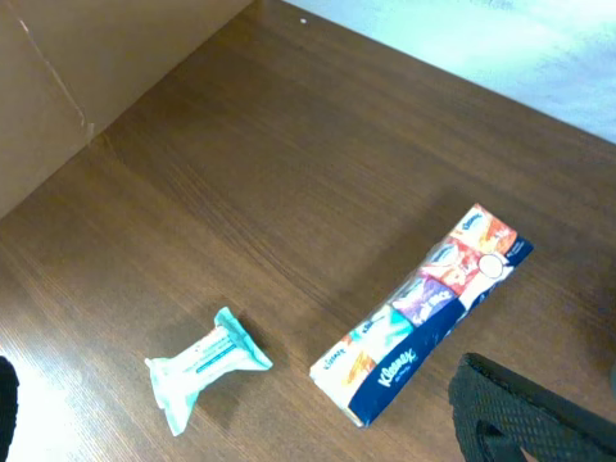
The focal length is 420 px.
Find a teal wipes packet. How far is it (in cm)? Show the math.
Location: (225, 352)
Opposite edges: (157, 401), (248, 334)
Apparent span = √((248 - 157)² + (401 - 334)²) = 113 px
True span ≈ 11.7 cm
Distance = focal length × true span / apparent span = 420 × 11.7 / 113 = 43.5 cm
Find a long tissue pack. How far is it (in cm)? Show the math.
Location: (367, 366)
Opposite edges: (398, 289), (444, 335)
Apparent span = √((444 - 398)² + (335 - 289)²) = 65 px
True span ≈ 6.2 cm
Distance = focal length × true span / apparent span = 420 × 6.2 / 65 = 40.1 cm
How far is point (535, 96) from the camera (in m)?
0.573
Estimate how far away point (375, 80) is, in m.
0.643
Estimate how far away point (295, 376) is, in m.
0.462
